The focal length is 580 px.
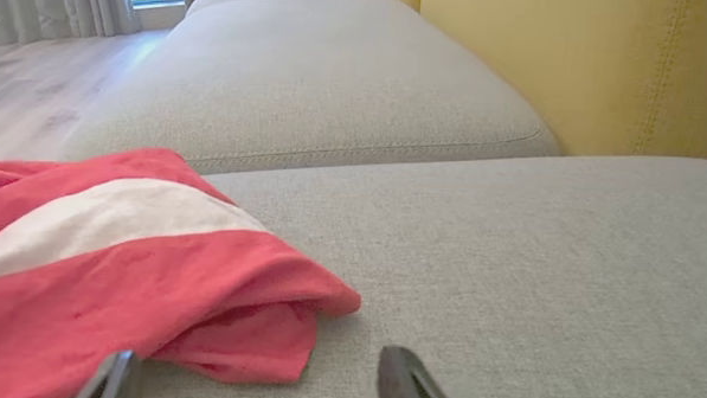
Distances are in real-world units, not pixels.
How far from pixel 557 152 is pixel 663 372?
46.3cm

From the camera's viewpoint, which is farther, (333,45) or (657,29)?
(333,45)

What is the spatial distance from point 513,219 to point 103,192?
0.226 m

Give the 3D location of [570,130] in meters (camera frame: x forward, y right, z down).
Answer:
(0.695, 0.227, -0.067)

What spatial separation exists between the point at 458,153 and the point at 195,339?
1.510ft

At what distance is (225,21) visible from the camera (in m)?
1.186

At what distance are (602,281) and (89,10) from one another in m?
3.862

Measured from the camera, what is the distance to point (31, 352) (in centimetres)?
18.7

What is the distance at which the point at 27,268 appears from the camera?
0.203 meters

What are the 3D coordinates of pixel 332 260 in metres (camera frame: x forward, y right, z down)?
(0.300, -0.011, 0.031)

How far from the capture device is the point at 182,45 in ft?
3.317

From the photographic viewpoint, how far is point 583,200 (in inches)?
15.15

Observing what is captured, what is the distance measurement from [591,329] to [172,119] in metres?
0.512

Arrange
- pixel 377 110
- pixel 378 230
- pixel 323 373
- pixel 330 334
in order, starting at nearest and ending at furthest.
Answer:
pixel 323 373 < pixel 330 334 < pixel 378 230 < pixel 377 110

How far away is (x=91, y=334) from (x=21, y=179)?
99mm

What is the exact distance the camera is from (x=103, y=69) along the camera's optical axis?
2.692 meters

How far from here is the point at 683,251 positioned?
0.326 metres

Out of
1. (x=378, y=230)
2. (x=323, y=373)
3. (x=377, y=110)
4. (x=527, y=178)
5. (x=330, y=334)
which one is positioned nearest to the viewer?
(x=323, y=373)

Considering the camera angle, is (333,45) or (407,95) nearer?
(407,95)

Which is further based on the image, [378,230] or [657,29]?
[657,29]

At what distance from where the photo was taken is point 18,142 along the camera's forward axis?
1.786m

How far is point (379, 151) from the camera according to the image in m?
0.616

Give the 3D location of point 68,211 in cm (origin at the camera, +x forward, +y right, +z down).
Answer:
(22.2, -11.3, 0.3)
